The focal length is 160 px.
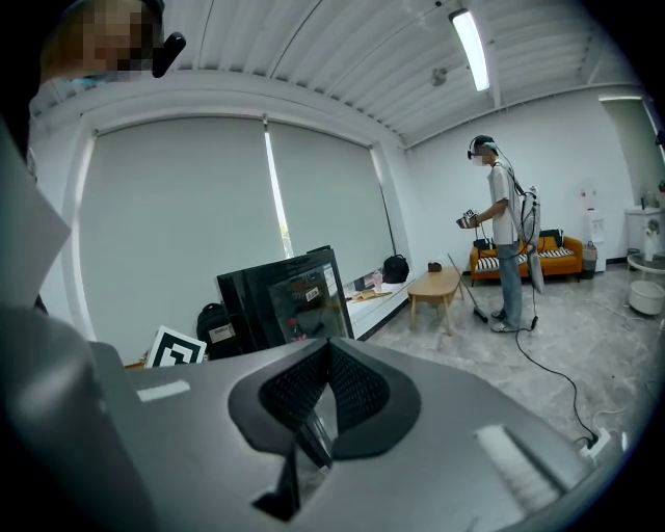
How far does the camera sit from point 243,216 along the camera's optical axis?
1206mm

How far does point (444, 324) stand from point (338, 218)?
177.2 centimetres

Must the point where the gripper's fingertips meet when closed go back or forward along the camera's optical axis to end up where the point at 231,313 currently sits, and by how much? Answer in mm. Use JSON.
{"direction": "forward", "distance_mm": 258}

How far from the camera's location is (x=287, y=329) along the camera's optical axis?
468 millimetres

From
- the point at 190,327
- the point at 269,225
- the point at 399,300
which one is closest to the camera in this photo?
the point at 190,327

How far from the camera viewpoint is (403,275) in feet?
7.072

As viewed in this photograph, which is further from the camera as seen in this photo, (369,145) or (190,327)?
(369,145)

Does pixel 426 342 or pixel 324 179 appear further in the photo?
pixel 324 179

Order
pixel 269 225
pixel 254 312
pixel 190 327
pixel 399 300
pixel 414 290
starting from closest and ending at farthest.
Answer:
pixel 254 312
pixel 190 327
pixel 269 225
pixel 414 290
pixel 399 300

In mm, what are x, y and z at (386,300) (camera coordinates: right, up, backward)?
(705, -473, -1912)

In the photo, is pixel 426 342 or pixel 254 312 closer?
pixel 254 312

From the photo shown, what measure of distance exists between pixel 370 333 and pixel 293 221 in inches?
59.02

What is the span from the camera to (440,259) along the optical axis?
8.825ft

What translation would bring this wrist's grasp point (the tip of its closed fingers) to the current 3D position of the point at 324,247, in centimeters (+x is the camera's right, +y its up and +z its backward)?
(-1.6, 11.7, -52.5)

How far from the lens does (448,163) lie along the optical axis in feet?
7.213

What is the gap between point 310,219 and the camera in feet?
5.144

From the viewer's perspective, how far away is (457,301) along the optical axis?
73.64 inches

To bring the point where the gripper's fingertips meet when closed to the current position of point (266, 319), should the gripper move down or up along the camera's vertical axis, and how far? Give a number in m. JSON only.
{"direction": "down", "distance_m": 0.110}

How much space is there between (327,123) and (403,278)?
2389mm

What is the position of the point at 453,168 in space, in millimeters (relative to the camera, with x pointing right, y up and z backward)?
(2222, 1715, -2160)

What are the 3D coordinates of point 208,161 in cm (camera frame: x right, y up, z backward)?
(-105.0, 87.9, -100.9)

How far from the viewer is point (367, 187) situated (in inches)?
84.83

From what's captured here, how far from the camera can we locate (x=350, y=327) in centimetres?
64.9

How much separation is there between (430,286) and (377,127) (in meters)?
2.623

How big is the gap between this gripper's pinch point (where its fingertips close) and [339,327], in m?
0.548

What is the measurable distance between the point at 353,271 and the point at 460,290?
1.621m

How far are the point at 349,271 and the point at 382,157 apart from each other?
197.1 centimetres
